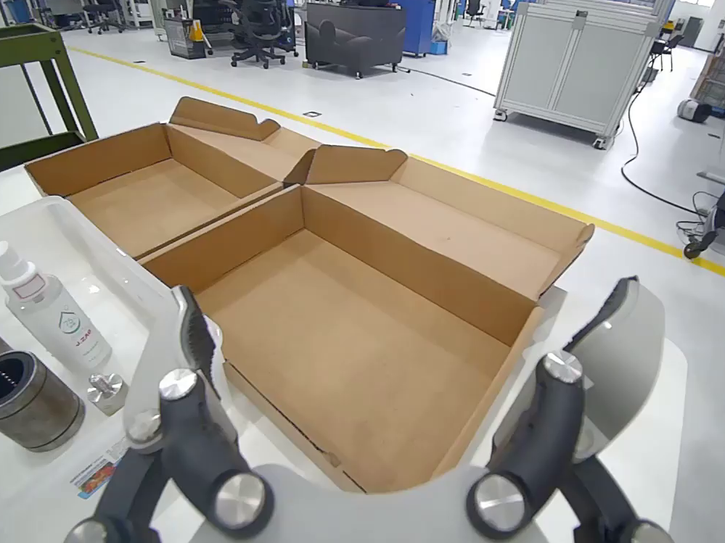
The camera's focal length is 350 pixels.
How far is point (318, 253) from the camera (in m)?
0.45
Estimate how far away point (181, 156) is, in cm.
59.1
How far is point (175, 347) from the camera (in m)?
0.09
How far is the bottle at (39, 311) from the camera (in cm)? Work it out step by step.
Real size ~ 4.0 cm
Edges: (24, 325), (64, 288)
Size in the image = sqrt((64 - 24)**2 + (325 - 288)**2) = 54 px
Distance from the camera = focal length * real size / size in the image = 350 * 4.0 / 54 = 25.9 cm
